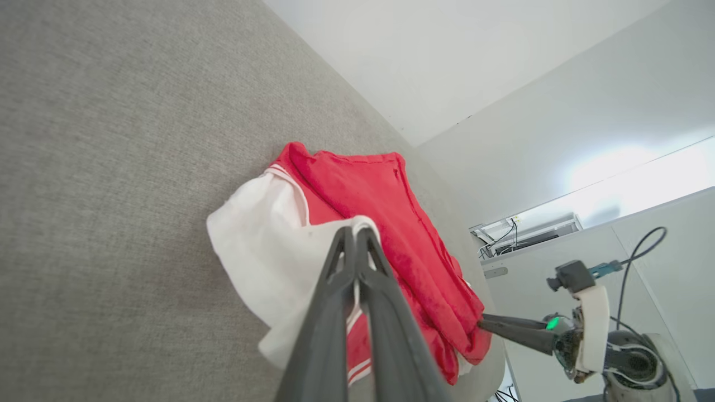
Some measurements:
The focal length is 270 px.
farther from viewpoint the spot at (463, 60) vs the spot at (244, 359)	The spot at (463, 60).
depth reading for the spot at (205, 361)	0.140 m.
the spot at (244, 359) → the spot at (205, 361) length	0.022 m.
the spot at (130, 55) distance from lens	0.161 m.
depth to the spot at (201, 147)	0.173 m.
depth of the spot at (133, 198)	0.137 m.
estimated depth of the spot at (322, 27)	0.490 m.
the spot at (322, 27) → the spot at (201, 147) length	0.417 m.
